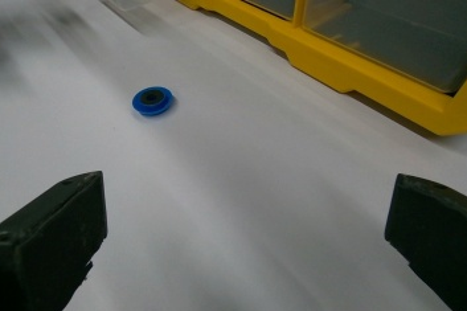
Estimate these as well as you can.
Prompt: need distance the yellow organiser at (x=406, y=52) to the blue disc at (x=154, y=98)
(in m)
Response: The yellow organiser at (x=406, y=52) and the blue disc at (x=154, y=98) are 0.169 meters apart.

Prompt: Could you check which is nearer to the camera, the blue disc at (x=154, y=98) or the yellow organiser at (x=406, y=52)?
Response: Out of the blue disc at (x=154, y=98) and the yellow organiser at (x=406, y=52), closest to the camera is the yellow organiser.

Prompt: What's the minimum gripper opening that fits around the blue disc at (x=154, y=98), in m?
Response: The real-world width of the blue disc at (x=154, y=98) is close to 0.029 meters.

